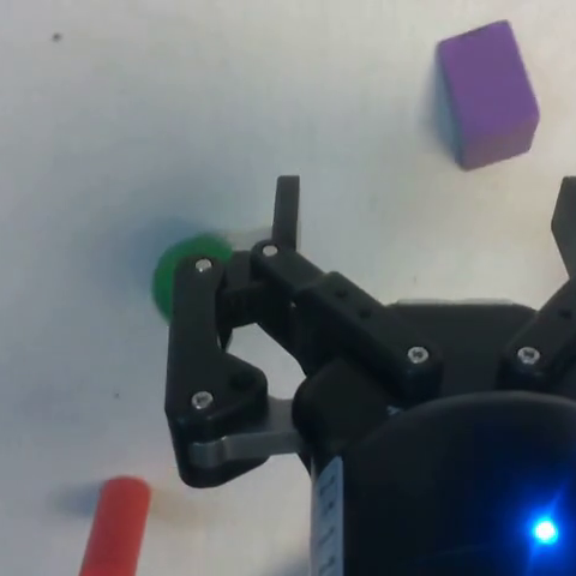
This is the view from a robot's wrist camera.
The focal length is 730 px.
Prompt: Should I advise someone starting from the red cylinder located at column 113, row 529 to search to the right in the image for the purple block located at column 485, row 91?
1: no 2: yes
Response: 2: yes

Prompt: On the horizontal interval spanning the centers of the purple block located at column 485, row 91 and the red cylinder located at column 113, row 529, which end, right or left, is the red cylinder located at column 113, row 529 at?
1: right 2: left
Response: 2: left

